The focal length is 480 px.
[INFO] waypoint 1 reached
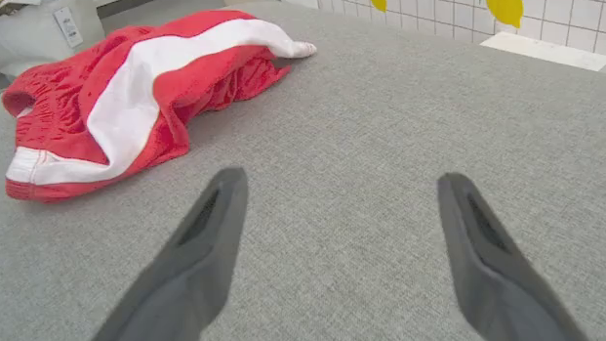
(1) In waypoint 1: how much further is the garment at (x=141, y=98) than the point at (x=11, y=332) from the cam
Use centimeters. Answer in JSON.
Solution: {"answer_cm": 3.8}
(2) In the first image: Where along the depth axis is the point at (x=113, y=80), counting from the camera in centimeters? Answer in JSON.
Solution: {"answer_cm": 28.5}
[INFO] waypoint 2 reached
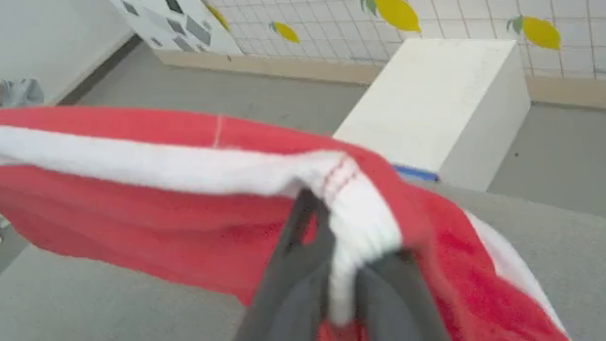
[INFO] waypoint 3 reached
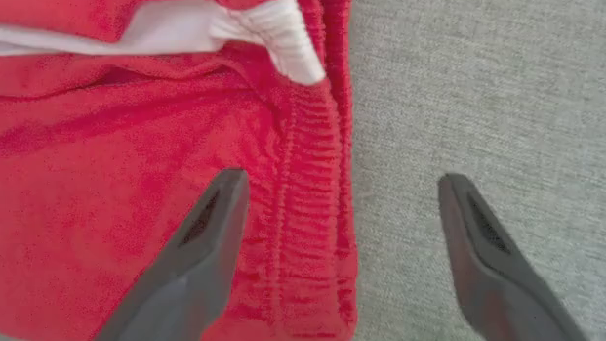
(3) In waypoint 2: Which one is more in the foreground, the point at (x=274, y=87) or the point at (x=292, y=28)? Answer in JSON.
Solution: {"answer": "point at (x=292, y=28)"}
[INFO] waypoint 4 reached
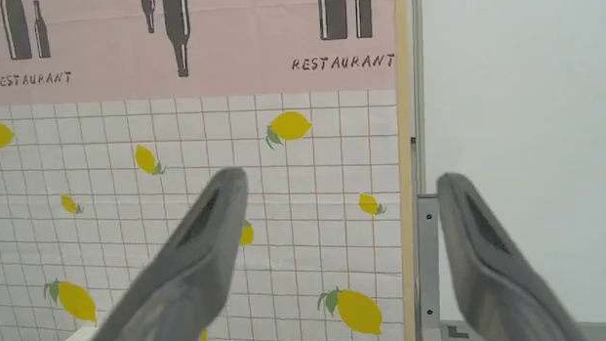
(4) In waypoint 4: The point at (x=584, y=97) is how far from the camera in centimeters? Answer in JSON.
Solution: {"answer_cm": 74.8}
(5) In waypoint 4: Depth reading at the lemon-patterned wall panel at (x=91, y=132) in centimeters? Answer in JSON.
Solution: {"answer_cm": 84.2}
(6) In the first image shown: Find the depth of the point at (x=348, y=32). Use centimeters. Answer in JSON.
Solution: {"answer_cm": 45.8}
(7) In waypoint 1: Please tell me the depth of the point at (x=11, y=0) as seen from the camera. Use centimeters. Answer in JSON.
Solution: {"answer_cm": 117.3}
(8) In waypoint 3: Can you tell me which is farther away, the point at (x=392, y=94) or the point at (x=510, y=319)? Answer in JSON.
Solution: {"answer": "point at (x=392, y=94)"}
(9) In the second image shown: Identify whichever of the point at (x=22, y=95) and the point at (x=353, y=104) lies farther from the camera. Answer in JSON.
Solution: {"answer": "point at (x=22, y=95)"}
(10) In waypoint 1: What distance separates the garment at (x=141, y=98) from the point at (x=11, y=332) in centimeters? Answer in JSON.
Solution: {"answer_cm": 13.5}
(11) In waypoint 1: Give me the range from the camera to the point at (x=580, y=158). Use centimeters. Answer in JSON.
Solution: {"answer_cm": 25.6}
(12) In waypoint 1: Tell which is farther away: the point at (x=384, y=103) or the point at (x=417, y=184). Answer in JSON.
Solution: {"answer": "point at (x=384, y=103)"}
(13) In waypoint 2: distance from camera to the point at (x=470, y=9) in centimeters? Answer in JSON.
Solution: {"answer_cm": 69.9}
